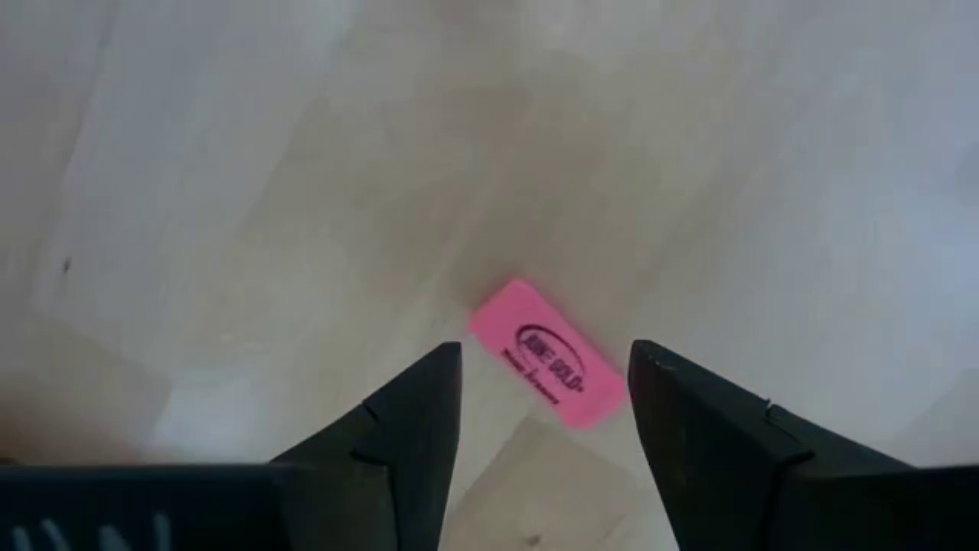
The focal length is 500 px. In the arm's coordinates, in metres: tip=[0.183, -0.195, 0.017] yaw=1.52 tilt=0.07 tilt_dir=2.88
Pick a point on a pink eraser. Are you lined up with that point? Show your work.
Pink eraser: at (546, 372)
Where the gripper would land: (531, 328)
Offset right in the picture: about 0.004 m
Offset up in the picture: about -0.012 m
Picture right, in the arm's axes = (cos(yaw), sin(yaw)) = (cos(1.52), sin(1.52)) = (0.051, 0.999)
Picture up, in the arm's axes = (-sin(yaw), cos(yaw)) = (-0.999, 0.051)
Move = offset right * picture right + offset up * picture up = 0.004 * (0.051, 0.999) + (-0.012) * (-0.999, 0.051) = (0.012, 0.003) m
Target = tip + move = (0.183, -0.195) + (0.012, 0.003) = (0.195, -0.192) m
Distance to move = sqrt(0.012^2 + 0.003^2) = 0.012 m
Lined up (within 0.02 m)? 0.012 < 0.02, so yes
